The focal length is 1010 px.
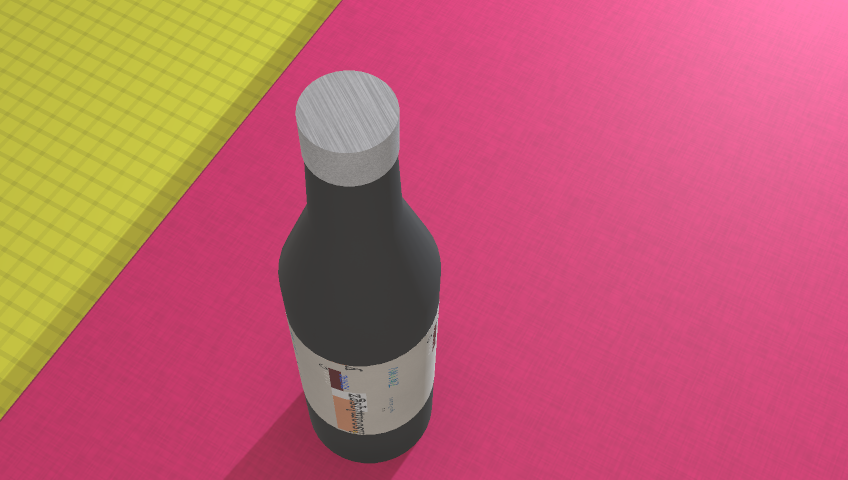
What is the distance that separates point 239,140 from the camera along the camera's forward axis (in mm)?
568

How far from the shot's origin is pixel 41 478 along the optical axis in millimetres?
469

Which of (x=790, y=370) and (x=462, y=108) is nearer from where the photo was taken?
(x=790, y=370)

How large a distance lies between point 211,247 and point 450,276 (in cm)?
12.7

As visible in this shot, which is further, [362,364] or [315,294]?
[362,364]

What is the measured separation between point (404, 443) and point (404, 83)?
0.224m

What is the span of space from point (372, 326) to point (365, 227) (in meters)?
0.048

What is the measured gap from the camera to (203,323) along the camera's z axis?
510 mm

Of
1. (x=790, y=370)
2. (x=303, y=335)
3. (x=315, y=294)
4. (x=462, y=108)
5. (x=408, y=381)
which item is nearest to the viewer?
(x=315, y=294)

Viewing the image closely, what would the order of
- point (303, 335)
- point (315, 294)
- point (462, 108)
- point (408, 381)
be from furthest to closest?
point (462, 108)
point (408, 381)
point (303, 335)
point (315, 294)

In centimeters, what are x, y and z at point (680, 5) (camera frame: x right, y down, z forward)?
(15.9, -14.6, 62.6)

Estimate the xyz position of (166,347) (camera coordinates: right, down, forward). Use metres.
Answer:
(-0.129, 0.054, 0.503)

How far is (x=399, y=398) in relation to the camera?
16.30 inches

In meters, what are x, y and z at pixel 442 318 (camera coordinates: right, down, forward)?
(0.009, 0.040, 0.514)

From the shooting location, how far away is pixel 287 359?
501 mm

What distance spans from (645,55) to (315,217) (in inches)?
13.55

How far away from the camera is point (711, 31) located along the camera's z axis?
0.616m

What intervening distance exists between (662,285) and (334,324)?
0.233 meters

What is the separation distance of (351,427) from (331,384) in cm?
4.4

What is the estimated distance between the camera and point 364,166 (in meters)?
0.291

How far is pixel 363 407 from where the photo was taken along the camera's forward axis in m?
0.412

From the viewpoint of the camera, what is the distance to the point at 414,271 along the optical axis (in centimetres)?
35.0
